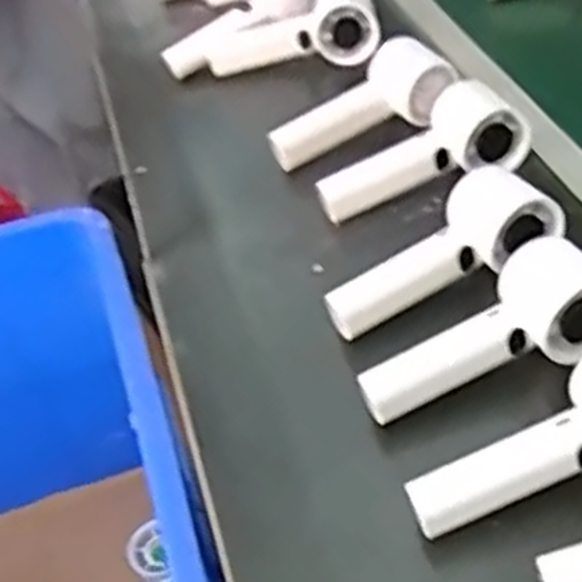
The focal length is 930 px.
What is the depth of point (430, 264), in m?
0.56
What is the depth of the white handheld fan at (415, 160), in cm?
68.2
